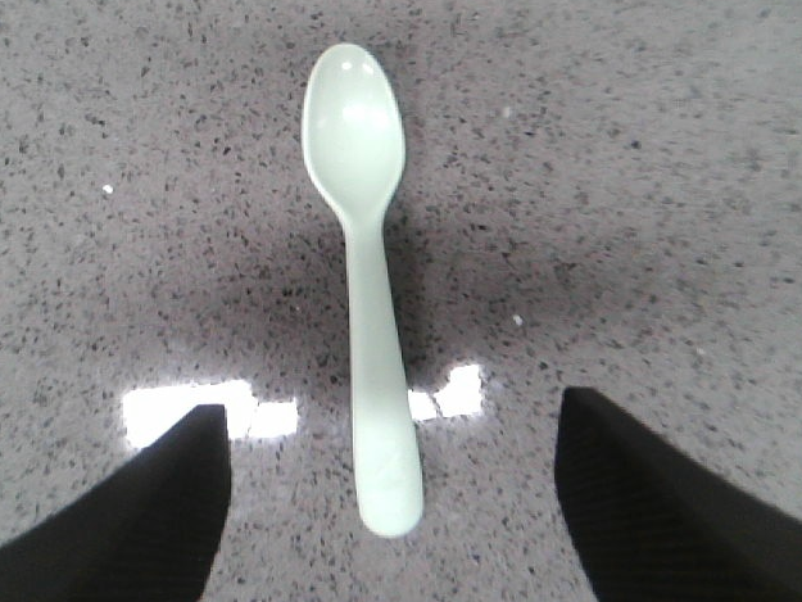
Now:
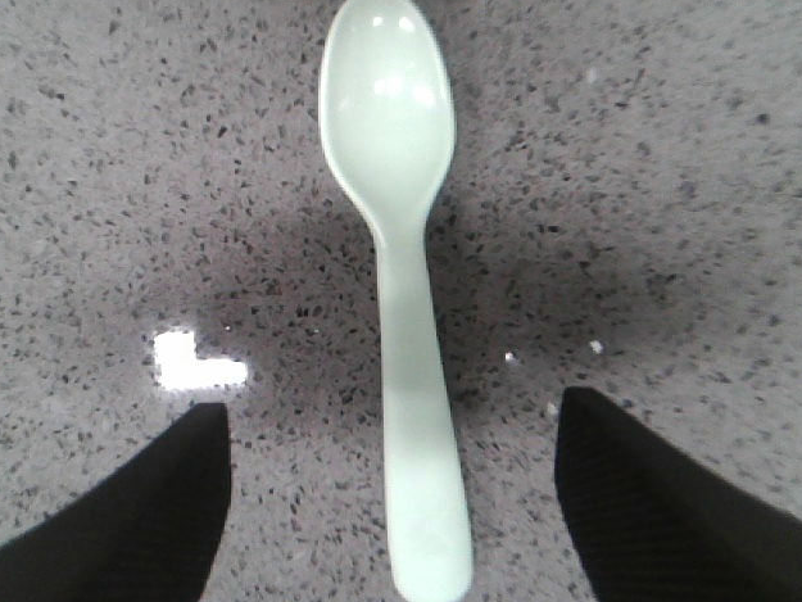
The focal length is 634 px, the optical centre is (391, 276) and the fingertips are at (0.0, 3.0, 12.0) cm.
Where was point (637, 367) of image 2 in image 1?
[549, 336]
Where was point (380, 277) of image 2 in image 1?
[349, 262]
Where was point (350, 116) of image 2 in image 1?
[326, 137]
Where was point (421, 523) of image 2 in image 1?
[381, 463]
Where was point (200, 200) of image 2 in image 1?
[208, 204]
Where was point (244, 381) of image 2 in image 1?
[239, 349]
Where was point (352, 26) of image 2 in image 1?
[327, 70]
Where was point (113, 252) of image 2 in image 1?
[138, 244]
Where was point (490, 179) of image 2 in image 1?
[433, 188]
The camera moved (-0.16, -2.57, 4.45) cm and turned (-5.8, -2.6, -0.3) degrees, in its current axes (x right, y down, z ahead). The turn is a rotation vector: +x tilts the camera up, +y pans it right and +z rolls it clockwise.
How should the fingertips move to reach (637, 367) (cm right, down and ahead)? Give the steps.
Match in image 1: (549, 336)
Lens distortion: small
With the camera's turn undone = (549, 336) rotated by (5.8, 2.6, 0.3) degrees = (579, 273)
Shift in y = 273 − 367 = -94 px
Pixels from centre = 273 − 276 = -3 px
Depth = (focal length × move down − pixels from centre × move ahead) / shift = (634 × (-2.57) − (-3) × 4.45) / (-94) = (-1629.38 − (-13.35)) / (-94) = -1616.03 / (-94) = 17.2 cm
Right of the camera = (x − centre x) × depth / focal length = (637 − 391) × 17.2 / 634 = 6.7 cm
Down from the camera = (y − centre y) × depth / focal length = (367 − 276) × 17.2 / 634 = 2.5 cm
From the fingertips = (right, down, depth) − fingertips = (6.7, 2.5, 17.2) − (0.0, 3.0, 12.0) = (6.7, -0.5, 5.2) cm
Is that point where the fingertips would close? no
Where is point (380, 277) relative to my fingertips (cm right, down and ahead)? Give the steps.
Match in image 1: (349, 262)
Lens distortion: small
With the camera's turn undone = (349, 262) rotated by (5.8, 2.6, 0.3) degrees = (378, 197)
Shift in y = 197 − 277 = -80 px
Pixels from centre = 197 − 276 = -79 px
Depth = (focal length × move down − pixels from centre × move ahead) / shift = (634 × (-2.57) − (-79) × 4.45) / (-80) = (-1629.38 − (-351.55)) / (-80) = -1277.83 / (-80) = 16.0 cm
Right of the camera = (x − centre x) × depth / focal length = (380 − 391) × 16.0 / 634 = -0.3 cm
Down from the camera = (y − centre y) × depth / focal length = (277 − 276) × 16.0 / 634 = 0.0 cm
From the fingertips = (right, down, depth) − fingertips = (-0.3, 0.0, 16.0) − (0.0, 3.0, 12.0) = (-0.3, -3.0, 4.0) cm
Is that point where the fingertips would close? no
